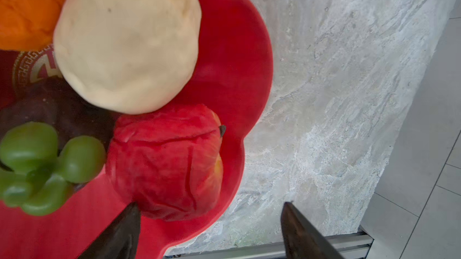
Numbering the items starting from the image's right edge, which gets number 1, the red apple at <168, 161> or the dark mangosteen at <49, 107>?
=> the red apple
If the red apple at <168, 161> started tipping sideways toward the dark mangosteen at <49, 107>, which side of the red apple at <168, 161>, left or right as the camera sees it, would need a brace?
=> left
If the cream bulb at <128, 27> gets towed away from the middle of the image, which side goes first, left or right?
=> left
